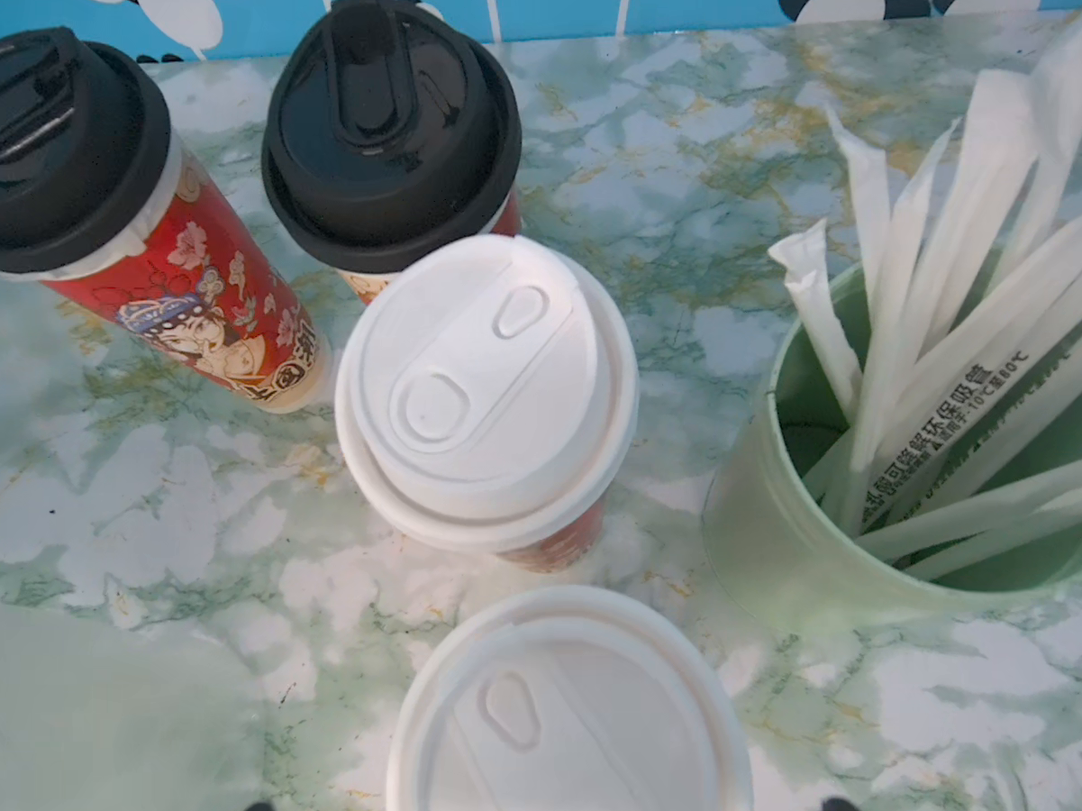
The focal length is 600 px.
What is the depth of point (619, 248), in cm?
37.5
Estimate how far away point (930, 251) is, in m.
0.183
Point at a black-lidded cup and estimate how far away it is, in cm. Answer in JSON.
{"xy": [391, 141], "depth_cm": 18.9}
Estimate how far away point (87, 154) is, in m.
0.202
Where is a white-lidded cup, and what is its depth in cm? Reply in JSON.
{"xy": [487, 385], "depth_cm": 16.6}
